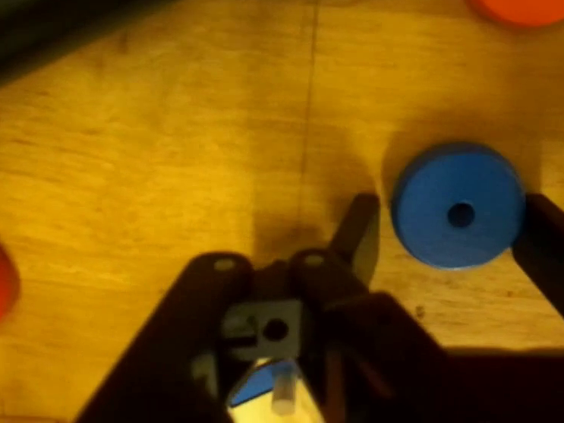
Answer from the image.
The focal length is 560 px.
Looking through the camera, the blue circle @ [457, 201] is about 15 centimetres away.
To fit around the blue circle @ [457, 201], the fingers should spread 4 centimetres.
